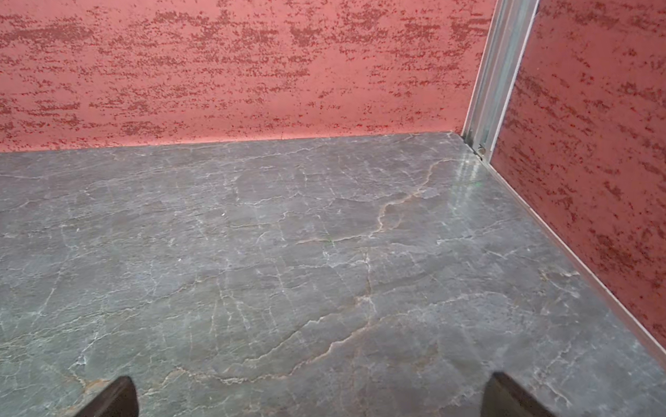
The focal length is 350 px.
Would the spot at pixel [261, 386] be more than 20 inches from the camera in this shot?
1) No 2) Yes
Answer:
1) No
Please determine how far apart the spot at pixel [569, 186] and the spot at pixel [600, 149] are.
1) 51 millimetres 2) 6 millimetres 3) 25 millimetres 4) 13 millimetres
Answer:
1) 51 millimetres
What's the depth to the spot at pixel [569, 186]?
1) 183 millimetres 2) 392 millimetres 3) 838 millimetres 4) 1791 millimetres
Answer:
2) 392 millimetres
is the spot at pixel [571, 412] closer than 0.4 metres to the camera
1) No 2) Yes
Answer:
2) Yes
